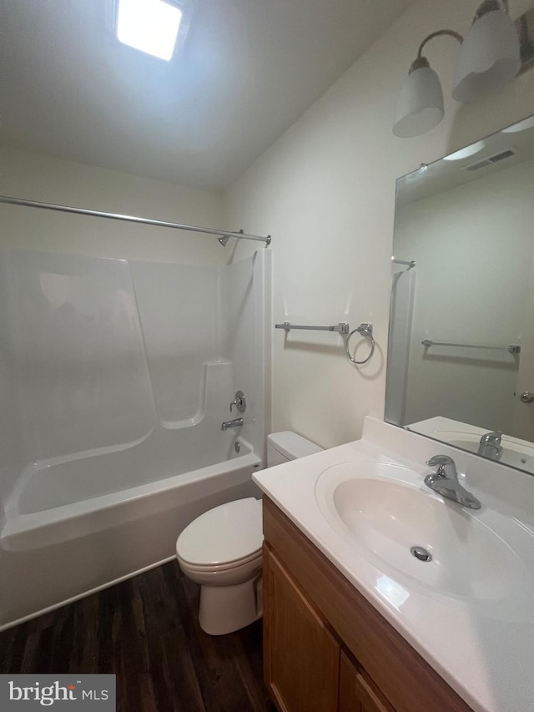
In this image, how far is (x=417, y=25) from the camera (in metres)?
0.91

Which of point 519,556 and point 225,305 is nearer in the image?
point 519,556

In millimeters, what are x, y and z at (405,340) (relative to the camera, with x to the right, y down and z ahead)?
(528, -60, 1042)

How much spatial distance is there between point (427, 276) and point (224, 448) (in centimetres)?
195

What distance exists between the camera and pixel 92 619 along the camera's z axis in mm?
1299

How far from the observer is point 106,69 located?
1145 millimetres

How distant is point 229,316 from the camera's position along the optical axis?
93.0 inches

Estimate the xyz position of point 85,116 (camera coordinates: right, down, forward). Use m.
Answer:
(-0.95, -1.25, 1.43)

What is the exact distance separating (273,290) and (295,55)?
104 centimetres

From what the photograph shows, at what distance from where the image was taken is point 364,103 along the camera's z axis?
3.64 feet

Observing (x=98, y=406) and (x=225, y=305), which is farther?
(x=225, y=305)

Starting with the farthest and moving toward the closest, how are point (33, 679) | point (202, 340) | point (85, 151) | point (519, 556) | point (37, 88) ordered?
point (202, 340), point (85, 151), point (37, 88), point (33, 679), point (519, 556)

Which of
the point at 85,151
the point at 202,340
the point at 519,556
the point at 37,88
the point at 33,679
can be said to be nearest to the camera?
the point at 519,556

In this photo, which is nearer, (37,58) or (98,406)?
(37,58)

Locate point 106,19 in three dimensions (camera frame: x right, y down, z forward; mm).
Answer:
(-559, -1171, 955)

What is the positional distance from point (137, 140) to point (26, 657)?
258cm

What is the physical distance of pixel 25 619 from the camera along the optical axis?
4.25 feet

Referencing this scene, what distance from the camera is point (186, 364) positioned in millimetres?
2342

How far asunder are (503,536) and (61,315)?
7.89ft

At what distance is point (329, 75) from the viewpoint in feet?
3.90

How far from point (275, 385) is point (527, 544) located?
136 cm

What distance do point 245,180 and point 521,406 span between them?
2063 mm

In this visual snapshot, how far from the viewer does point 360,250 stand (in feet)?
3.88
